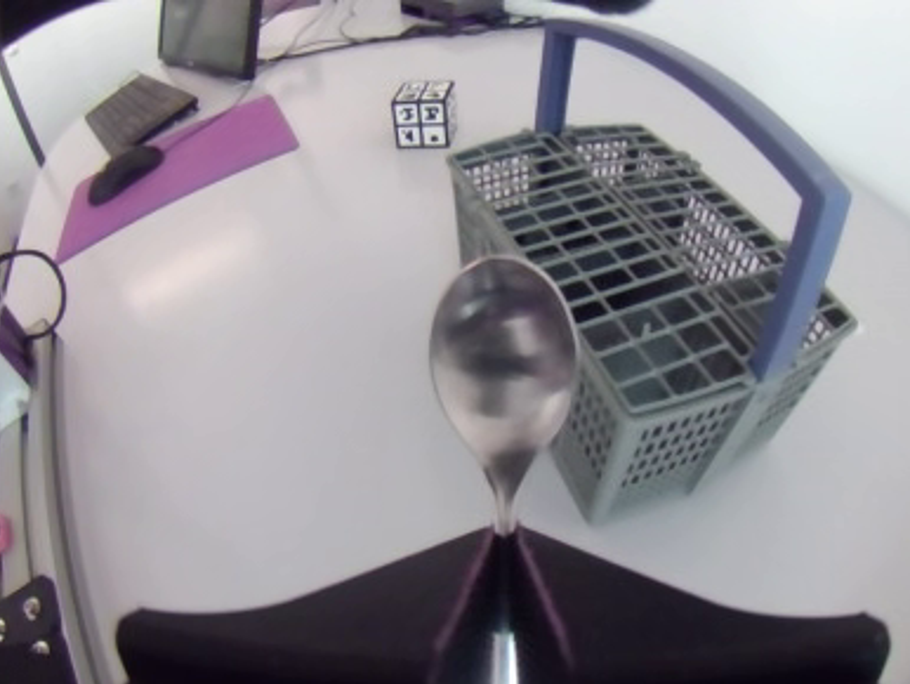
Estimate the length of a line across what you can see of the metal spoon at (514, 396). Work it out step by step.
Real size: about 2.3 cm
Edges: (439, 396), (569, 396)
Size in pixels = 569 - 439 = 130 px
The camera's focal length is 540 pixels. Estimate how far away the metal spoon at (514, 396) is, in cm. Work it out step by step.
Depth = focal length * real size / size in pixels = 540 * 2.3 / 130 = 9.6 cm
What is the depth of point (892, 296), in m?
0.42
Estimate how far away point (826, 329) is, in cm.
23.3
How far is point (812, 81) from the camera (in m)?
0.53
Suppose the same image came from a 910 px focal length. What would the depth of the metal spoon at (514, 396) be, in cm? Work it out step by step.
Depth = focal length * real size / size in pixels = 910 * 2.3 / 130 = 16.1 cm
